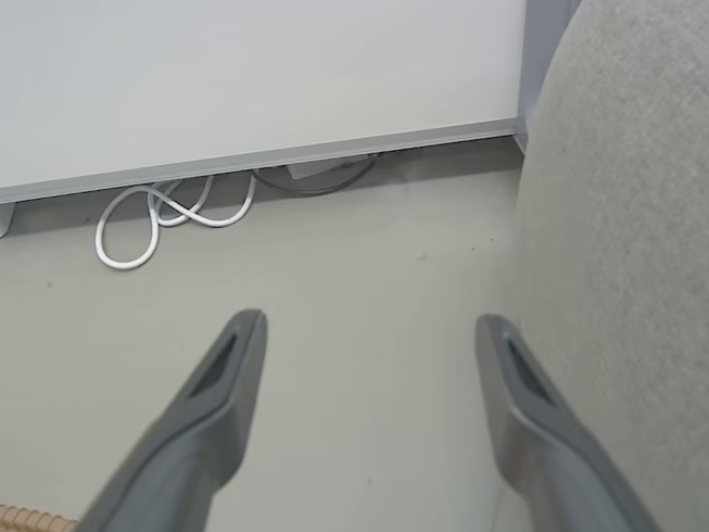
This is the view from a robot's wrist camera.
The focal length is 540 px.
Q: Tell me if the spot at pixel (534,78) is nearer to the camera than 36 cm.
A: No.
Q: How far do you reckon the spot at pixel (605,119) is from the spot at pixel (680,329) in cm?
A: Roughly 9.2 cm.
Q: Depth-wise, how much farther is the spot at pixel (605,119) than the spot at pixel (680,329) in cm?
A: Roughly 5.6 cm.
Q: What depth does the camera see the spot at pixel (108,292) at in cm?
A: Roughly 59.5 cm.
